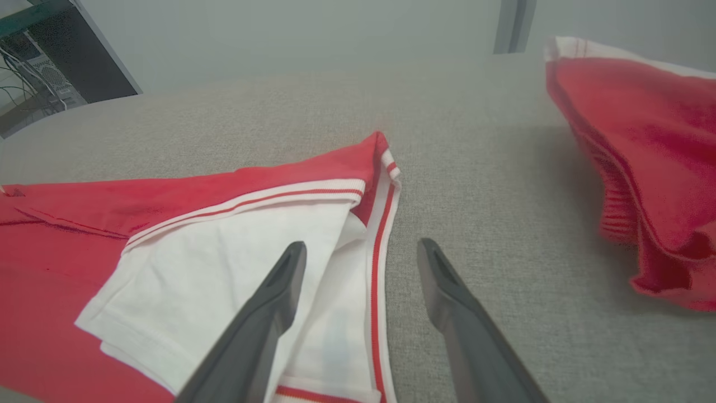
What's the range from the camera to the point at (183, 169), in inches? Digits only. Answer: 9.8
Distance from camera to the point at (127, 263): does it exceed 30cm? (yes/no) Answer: no
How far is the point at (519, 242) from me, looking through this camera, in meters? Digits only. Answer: 0.155
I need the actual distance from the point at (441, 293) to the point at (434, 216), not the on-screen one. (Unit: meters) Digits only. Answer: 0.096
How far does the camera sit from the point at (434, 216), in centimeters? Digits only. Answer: 17.2
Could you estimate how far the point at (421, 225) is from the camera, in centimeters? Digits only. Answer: 17.0
